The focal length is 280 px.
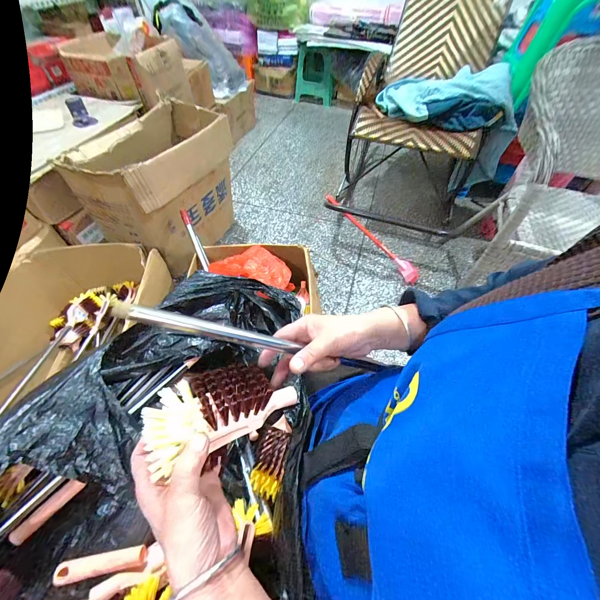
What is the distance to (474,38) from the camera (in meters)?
1.32

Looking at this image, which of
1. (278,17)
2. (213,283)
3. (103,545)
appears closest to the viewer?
(103,545)

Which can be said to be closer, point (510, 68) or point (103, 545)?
point (103, 545)

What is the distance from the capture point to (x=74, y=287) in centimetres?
102.0

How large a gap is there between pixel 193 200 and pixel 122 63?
0.61 m

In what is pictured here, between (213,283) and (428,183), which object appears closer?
(213,283)

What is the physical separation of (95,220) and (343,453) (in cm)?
116.4

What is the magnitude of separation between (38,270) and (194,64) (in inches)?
51.57

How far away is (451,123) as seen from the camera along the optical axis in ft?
3.58

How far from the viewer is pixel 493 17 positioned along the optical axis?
129.3 cm

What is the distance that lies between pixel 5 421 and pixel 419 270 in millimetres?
1314

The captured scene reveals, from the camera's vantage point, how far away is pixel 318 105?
88.97 inches

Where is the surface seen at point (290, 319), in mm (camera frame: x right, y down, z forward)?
(-18, 37, 532)

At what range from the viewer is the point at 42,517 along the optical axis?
0.35m

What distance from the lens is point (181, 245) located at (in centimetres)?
112.6

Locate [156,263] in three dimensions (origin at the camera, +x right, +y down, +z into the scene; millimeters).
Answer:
(-474, -122, 928)

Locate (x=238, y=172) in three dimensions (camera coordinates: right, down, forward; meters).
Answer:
(-0.374, -0.775, 1.701)

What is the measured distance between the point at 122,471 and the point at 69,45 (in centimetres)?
164.1

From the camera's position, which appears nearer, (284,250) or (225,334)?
(225,334)

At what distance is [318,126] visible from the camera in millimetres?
2138

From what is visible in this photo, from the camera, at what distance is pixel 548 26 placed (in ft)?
3.61

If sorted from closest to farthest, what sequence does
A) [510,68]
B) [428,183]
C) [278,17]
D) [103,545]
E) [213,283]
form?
[103,545]
[213,283]
[510,68]
[428,183]
[278,17]

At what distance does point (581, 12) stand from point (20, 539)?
6.860 feet
